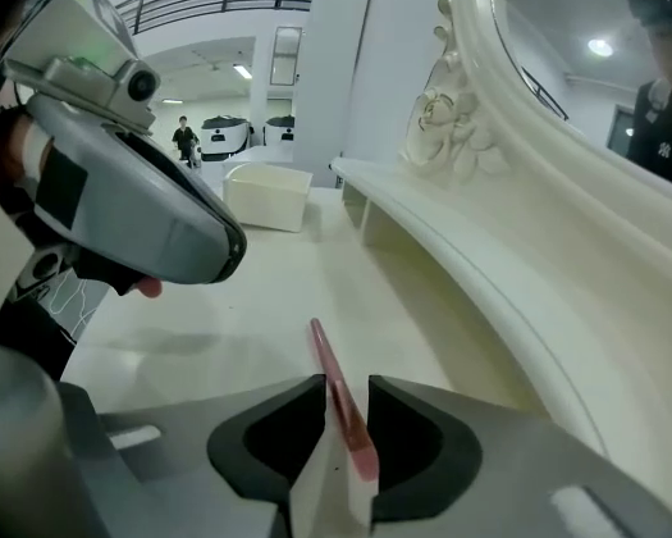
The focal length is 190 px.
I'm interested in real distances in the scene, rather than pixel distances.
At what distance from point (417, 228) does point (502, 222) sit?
0.390 ft

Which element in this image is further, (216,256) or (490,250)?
(490,250)

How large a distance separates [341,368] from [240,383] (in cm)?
6.7

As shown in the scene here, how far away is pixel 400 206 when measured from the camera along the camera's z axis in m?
0.133

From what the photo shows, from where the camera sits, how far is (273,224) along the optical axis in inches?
10.17

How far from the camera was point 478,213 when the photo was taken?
0.574 feet

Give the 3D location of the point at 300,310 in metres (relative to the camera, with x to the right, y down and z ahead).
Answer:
(-0.030, 0.035, 0.160)

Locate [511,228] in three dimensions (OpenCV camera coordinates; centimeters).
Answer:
(16.2, -4.1, 14.0)

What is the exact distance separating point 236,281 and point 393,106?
21.32 inches

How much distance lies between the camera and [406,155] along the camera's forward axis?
0.305 meters

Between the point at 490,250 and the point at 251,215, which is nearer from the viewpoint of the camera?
the point at 490,250

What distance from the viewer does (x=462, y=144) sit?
0.189 metres

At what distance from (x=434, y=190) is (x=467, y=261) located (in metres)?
0.189

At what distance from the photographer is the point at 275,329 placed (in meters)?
0.141

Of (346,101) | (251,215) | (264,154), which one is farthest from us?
(264,154)

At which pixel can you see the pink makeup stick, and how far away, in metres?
(329, 359), 0.120 metres

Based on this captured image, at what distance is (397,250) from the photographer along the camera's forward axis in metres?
0.259

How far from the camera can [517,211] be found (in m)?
0.133
